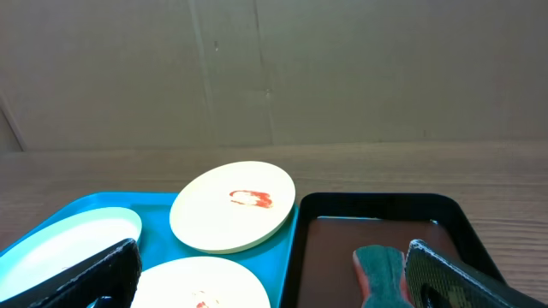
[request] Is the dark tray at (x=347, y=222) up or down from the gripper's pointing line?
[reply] down
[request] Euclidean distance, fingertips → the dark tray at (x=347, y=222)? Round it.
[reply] 0.30 m
